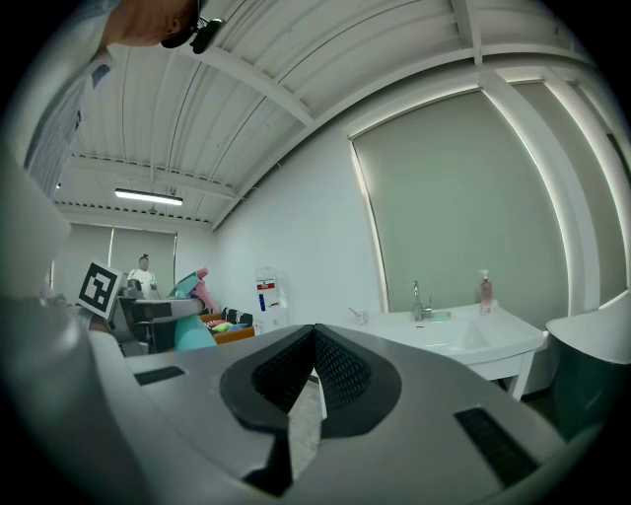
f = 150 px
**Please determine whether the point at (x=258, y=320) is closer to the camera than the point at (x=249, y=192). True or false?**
true

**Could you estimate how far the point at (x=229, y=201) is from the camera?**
2.75 meters

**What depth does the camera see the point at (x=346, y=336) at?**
0.09 meters

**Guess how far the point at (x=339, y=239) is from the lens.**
1.24 meters

